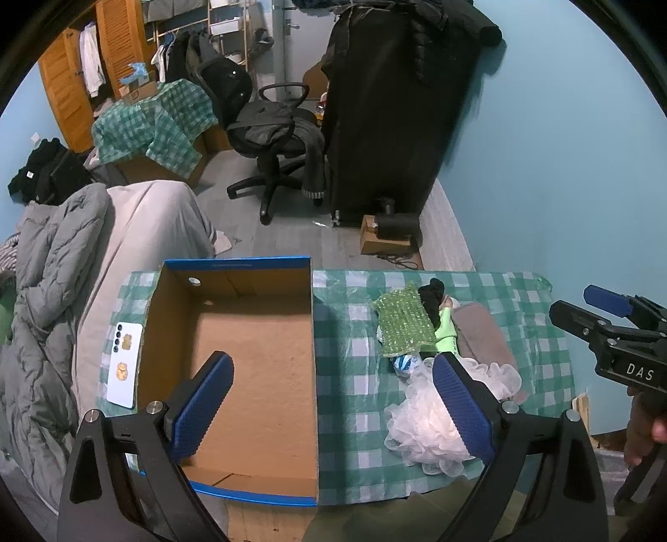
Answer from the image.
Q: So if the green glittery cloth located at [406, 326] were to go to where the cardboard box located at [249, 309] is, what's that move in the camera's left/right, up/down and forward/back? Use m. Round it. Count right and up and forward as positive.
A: [-0.24, 0.02, 0.06]
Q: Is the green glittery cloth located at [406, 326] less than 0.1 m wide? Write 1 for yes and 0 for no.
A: 1
